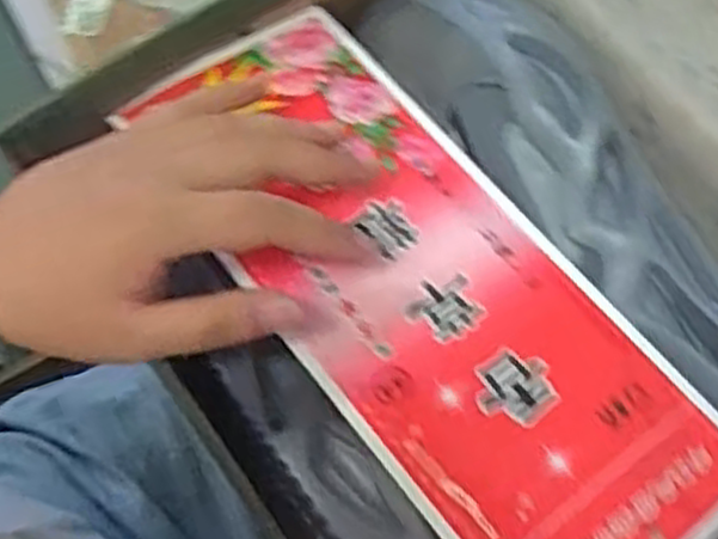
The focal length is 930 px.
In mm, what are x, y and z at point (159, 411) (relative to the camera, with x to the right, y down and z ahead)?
(-118, 84, 562)

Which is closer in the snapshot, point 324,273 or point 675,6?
point 324,273

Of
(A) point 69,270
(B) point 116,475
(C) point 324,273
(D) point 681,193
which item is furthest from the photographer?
(B) point 116,475

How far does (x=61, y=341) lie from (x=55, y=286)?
0.068 feet

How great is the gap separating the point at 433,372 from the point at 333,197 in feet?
0.29

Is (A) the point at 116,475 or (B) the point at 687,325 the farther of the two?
(A) the point at 116,475

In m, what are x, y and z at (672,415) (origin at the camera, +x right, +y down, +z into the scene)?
(0.122, 0.057, 0.354)

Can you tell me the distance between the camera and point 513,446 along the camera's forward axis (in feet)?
1.13

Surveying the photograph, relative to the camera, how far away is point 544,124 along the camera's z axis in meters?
0.41

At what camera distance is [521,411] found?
1.152ft

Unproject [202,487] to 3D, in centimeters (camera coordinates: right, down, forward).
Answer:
(-8.9, 12.4, 54.0)

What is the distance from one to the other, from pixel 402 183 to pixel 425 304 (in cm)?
6.0

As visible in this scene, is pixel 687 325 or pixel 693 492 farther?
pixel 687 325

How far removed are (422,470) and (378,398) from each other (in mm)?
31

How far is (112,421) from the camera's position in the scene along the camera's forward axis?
556mm

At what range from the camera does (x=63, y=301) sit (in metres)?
0.33

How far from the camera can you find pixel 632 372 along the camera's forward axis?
363 mm

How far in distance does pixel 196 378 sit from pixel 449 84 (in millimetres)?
176

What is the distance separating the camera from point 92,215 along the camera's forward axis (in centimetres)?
33.1

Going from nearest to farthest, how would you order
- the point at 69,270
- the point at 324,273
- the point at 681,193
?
the point at 69,270 → the point at 324,273 → the point at 681,193

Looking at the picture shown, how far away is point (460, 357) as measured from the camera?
1.186ft

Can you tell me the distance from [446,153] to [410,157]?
0.056 ft

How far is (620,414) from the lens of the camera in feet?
1.15
